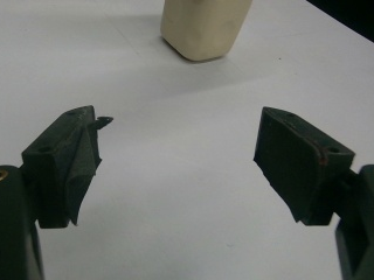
the cup at pixel <203, 27> camera range (mm): 283
closer: the point at <191, 232> or the point at <99, 244>: point at <99, 244>
greater camera distance (the point at <159, 190>, the point at <326, 57>): point at <326, 57>
